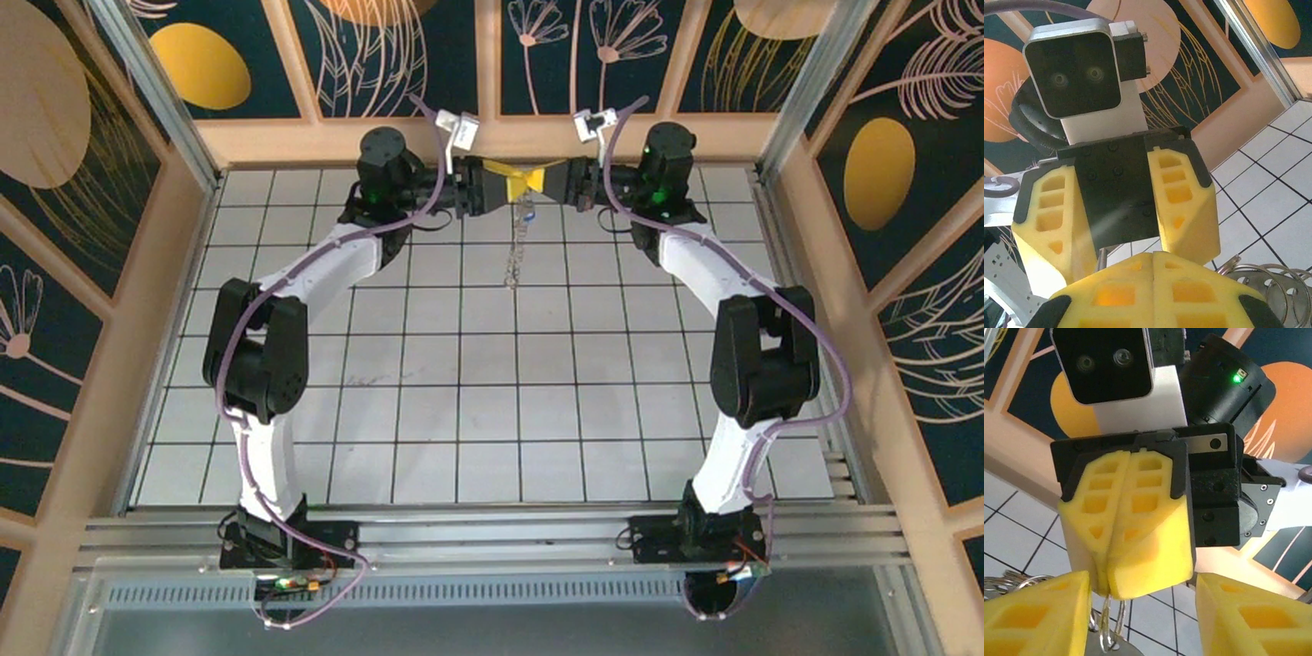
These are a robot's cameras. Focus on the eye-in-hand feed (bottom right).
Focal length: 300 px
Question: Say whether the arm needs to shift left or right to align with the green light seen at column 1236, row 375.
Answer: Right

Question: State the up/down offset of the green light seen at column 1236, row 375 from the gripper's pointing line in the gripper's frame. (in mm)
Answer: Up 45 millimetres

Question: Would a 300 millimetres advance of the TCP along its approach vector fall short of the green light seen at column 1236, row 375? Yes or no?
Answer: No

